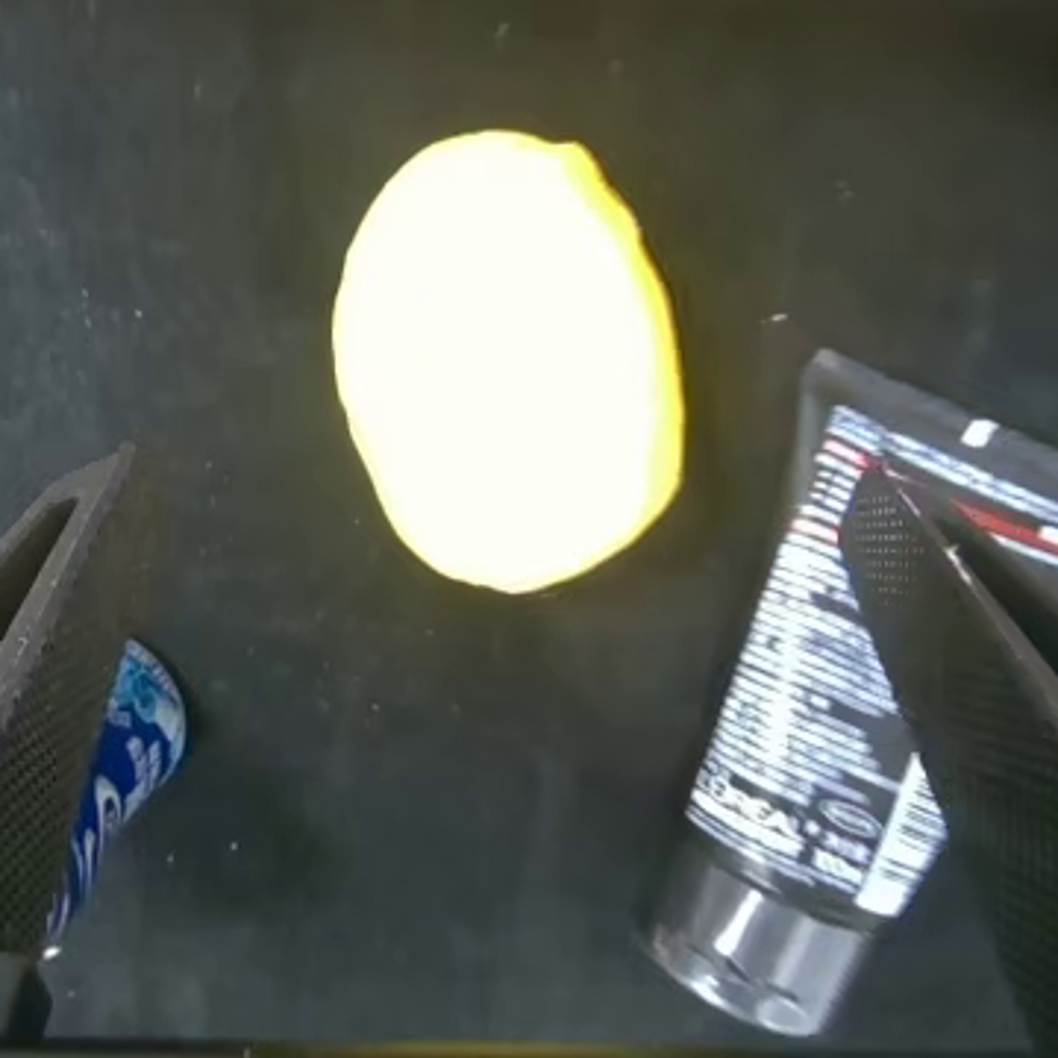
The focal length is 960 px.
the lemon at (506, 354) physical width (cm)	6
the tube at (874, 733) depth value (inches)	7
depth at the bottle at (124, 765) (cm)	21
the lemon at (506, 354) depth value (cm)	15
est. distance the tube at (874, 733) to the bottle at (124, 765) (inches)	6
